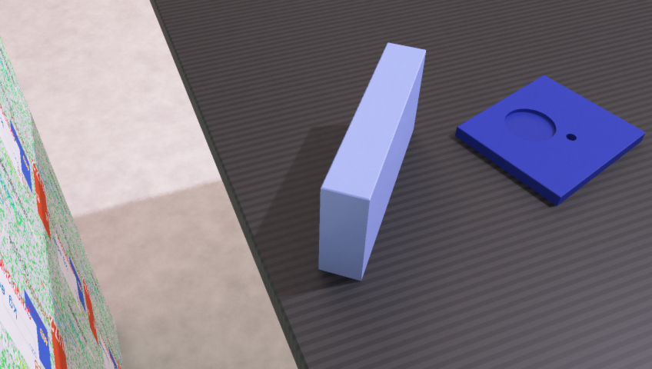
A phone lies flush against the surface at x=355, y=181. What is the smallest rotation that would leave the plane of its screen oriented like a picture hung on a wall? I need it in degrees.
90
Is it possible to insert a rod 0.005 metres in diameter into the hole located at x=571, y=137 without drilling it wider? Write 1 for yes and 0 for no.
1
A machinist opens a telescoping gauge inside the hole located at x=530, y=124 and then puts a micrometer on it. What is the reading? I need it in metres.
0.048
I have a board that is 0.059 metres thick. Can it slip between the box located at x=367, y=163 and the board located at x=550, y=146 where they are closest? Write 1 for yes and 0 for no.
0
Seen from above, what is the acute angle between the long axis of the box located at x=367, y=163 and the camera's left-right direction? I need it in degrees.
72
